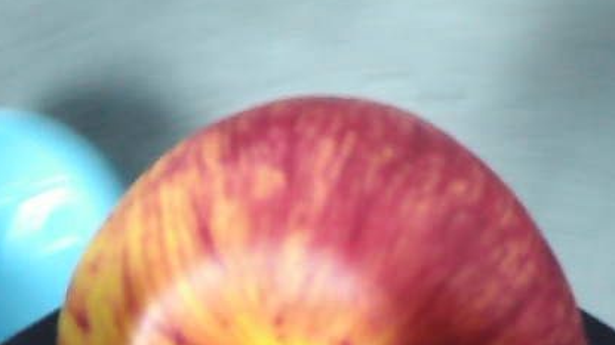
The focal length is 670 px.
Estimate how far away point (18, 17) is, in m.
0.334
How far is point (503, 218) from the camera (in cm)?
7.9
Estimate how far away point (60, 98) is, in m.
0.326
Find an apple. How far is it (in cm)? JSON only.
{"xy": [319, 283], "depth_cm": 7.3}
